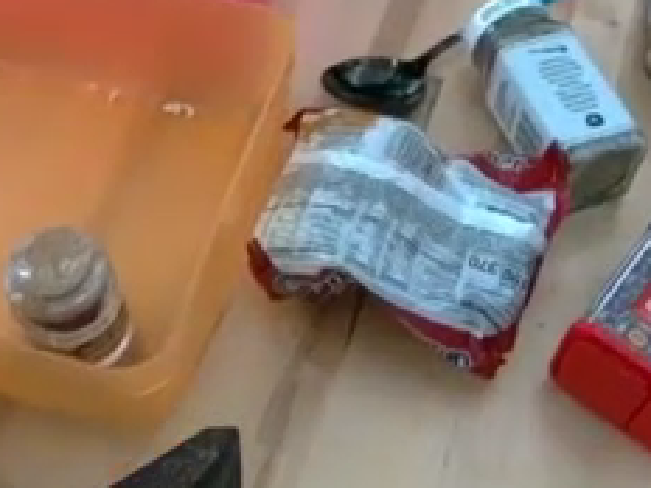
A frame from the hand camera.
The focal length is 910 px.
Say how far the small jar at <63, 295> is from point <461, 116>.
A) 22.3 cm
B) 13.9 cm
A
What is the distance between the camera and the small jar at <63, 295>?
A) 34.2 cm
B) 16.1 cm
A
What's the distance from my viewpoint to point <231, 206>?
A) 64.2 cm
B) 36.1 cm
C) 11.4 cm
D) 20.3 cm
B
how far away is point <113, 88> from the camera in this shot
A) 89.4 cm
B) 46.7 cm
B
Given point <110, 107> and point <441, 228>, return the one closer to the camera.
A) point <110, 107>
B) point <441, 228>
B
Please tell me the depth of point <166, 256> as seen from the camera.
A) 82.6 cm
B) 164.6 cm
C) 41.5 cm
C
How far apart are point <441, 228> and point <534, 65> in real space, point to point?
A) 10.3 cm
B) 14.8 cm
A
